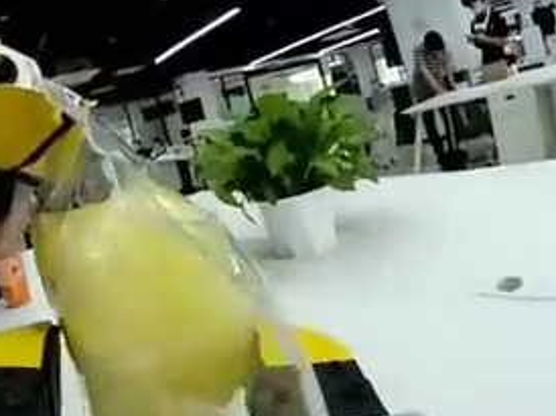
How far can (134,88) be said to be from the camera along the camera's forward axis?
5.615 metres

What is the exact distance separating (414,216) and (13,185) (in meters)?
0.843

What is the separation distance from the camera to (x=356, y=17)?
18.484ft

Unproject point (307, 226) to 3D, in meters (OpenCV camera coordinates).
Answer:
(0.058, 0.036, 0.829)

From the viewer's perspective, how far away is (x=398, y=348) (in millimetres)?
473

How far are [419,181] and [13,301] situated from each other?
107.6 centimetres

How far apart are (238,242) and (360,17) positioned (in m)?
5.483

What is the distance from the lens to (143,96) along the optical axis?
5.684 m

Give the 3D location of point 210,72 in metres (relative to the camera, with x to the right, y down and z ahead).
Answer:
(-0.924, -1.915, 5.762)

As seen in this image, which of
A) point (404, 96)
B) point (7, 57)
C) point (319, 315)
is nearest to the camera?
point (7, 57)

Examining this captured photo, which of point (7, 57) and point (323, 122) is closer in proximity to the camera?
point (7, 57)

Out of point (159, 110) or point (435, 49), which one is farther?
point (159, 110)

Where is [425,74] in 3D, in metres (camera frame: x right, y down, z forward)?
(1.655, -1.337, 4.285)

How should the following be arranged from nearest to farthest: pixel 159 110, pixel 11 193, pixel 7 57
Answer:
pixel 11 193 < pixel 7 57 < pixel 159 110

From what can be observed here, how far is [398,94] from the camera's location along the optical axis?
5257 mm

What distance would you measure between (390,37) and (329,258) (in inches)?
220.34

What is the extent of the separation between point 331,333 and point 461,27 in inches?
213.50

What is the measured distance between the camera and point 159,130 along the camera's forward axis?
580.2 cm

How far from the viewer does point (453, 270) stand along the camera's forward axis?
0.608 m

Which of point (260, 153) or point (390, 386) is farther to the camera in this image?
point (260, 153)

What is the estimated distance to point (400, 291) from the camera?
0.605 metres

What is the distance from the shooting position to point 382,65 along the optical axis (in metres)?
5.771

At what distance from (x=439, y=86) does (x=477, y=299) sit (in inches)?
165.71
